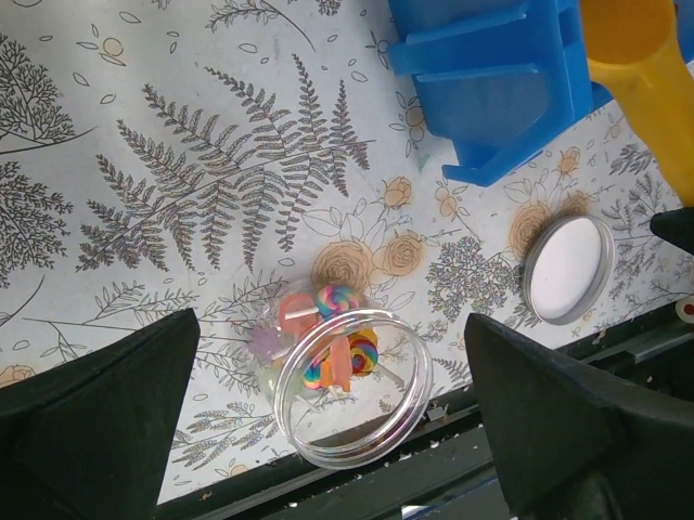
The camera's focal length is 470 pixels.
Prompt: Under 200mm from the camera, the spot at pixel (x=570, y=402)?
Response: Yep.

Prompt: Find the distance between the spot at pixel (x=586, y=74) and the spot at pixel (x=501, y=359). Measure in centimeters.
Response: roughly 10.9cm

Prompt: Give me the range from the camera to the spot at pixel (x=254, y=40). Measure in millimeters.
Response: The depth is 218mm.

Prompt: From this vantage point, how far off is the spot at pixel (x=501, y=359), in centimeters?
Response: It's roughly 11.8cm from the lens.

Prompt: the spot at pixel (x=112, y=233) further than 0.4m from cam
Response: Nope.

